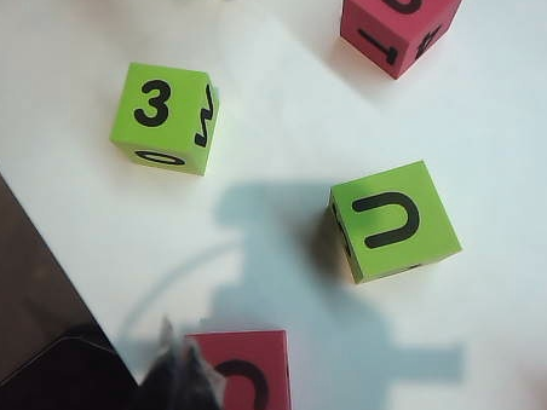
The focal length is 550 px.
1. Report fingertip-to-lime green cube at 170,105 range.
Approximately 23.8 cm.
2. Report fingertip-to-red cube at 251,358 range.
Approximately 19.4 cm.
